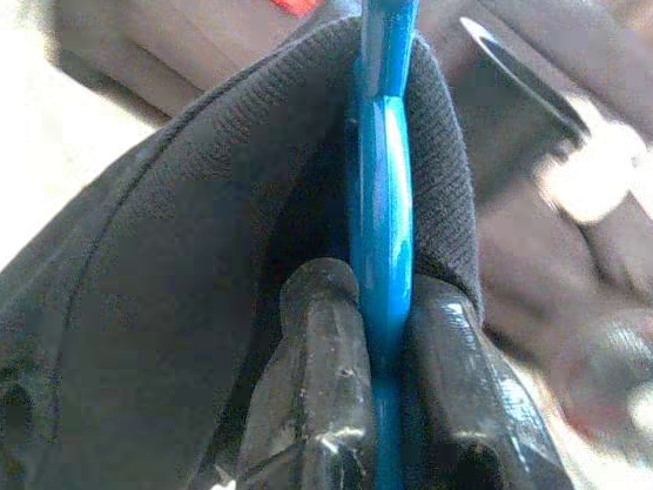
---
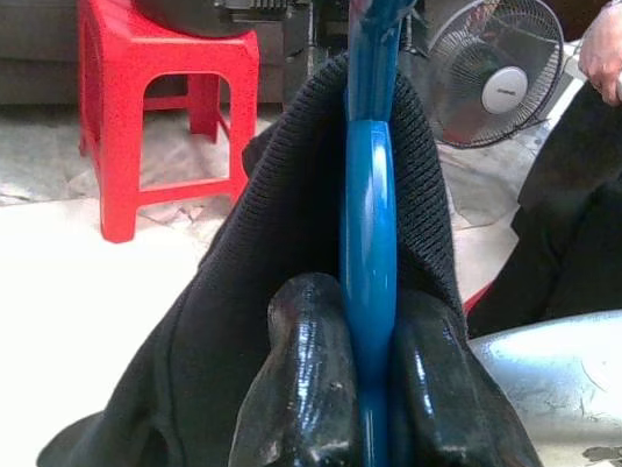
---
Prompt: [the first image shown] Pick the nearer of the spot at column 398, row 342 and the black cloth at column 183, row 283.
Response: The spot at column 398, row 342

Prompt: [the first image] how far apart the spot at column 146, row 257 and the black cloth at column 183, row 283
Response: 1.0 centimetres

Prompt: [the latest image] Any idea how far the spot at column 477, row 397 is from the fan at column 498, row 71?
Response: 143.1 centimetres

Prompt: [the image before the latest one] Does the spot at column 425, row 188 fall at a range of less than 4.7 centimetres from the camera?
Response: No

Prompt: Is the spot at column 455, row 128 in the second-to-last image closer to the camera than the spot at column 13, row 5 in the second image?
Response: Yes

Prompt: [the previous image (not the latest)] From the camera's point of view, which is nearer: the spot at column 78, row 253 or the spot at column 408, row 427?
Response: The spot at column 408, row 427

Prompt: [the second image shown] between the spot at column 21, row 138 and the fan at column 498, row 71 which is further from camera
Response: The fan at column 498, row 71

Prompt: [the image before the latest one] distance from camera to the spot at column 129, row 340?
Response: 11.0 centimetres

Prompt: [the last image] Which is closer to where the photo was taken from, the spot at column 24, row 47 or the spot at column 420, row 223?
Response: The spot at column 420, row 223

